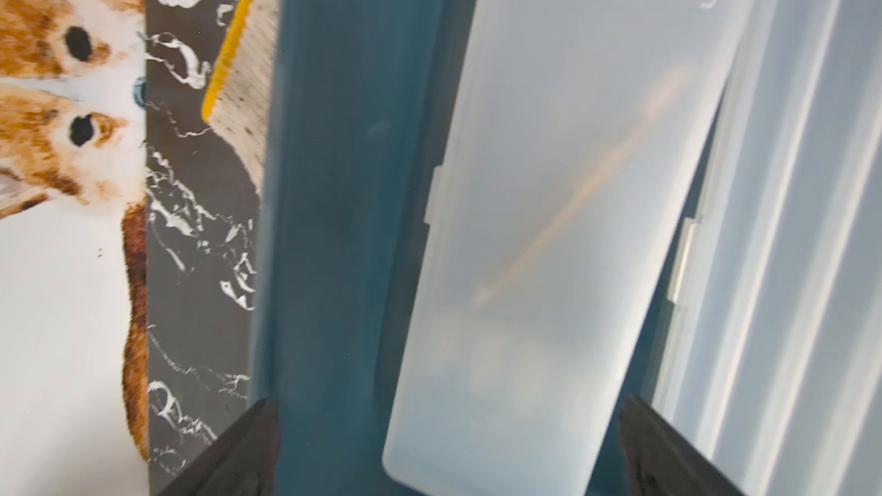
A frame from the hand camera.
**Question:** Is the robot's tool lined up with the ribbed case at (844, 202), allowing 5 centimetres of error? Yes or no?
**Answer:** No

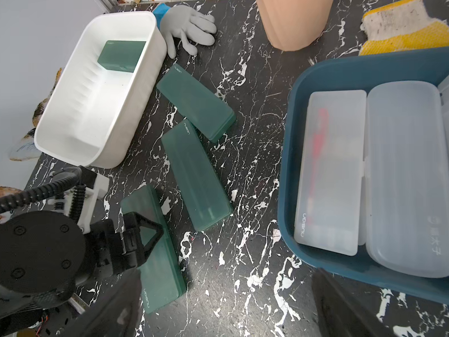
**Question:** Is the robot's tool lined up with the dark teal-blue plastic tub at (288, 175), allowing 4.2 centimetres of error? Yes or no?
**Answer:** No

